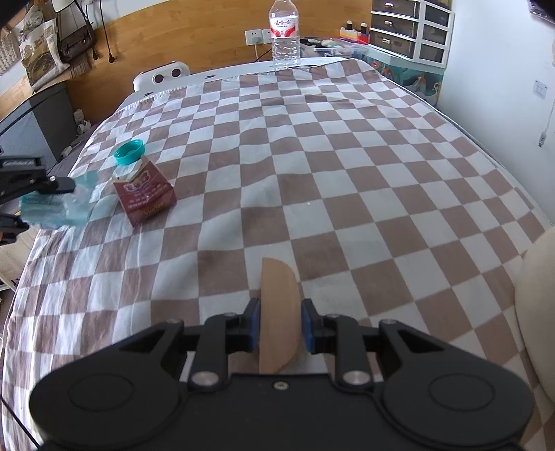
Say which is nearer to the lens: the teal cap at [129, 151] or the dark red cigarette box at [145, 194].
The dark red cigarette box
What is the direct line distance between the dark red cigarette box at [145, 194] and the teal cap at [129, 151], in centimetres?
~16 cm
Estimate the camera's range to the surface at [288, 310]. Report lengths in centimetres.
~14 cm
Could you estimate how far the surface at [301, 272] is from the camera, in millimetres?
~189 mm
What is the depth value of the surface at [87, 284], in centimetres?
~19 cm
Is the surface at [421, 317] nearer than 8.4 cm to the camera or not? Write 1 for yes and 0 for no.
0
